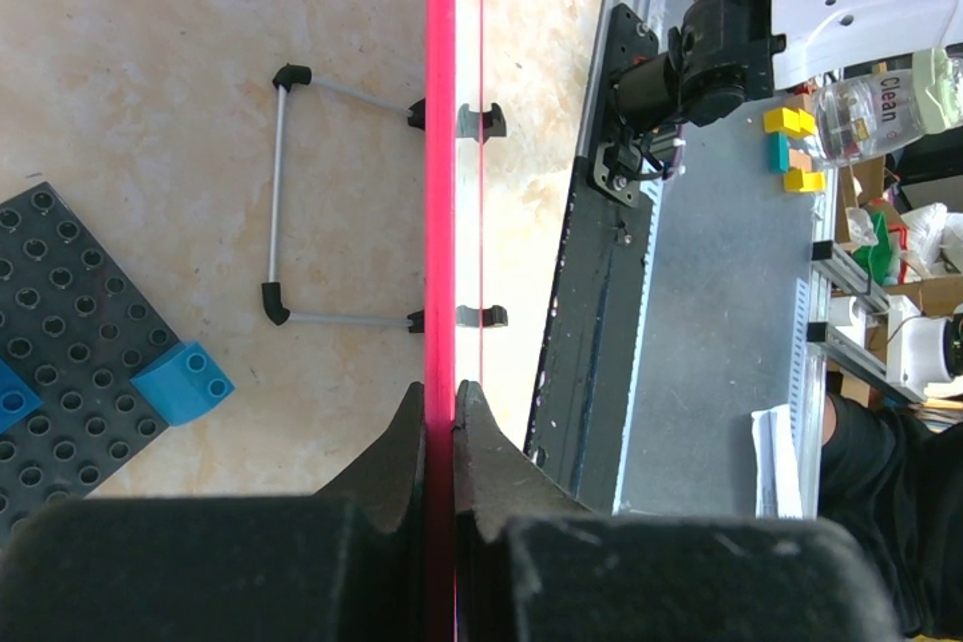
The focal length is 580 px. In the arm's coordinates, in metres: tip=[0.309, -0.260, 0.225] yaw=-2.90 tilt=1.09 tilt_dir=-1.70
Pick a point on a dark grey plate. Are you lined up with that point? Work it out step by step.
Dark grey plate: at (42, 308)
Where the gripper would land if lowered straight down: (226, 386)
Offset right in the image ≈ -0.088 m
Offset up in the image ≈ 0.037 m
Image right, in the arm's axes = (cos(yaw), sin(yaw)) = (cos(-2.90), sin(-2.90)) = (-0.971, -0.239)
Image up, in the arm's axes = (-sin(yaw), cos(yaw)) = (0.239, -0.971)
Move = offset right * image right + offset up * image up = -0.088 * (-0.971, -0.239) + 0.037 * (0.239, -0.971) = (0.094, -0.015) m
Goal = tip + move = (0.309, -0.260) + (0.094, -0.015) = (0.403, -0.275) m
Distance to move = sqrt(0.094^2 + (-0.015)^2) = 0.095 m
Lined up (within 0.02 m)? 0.095 >= 0.02, so no
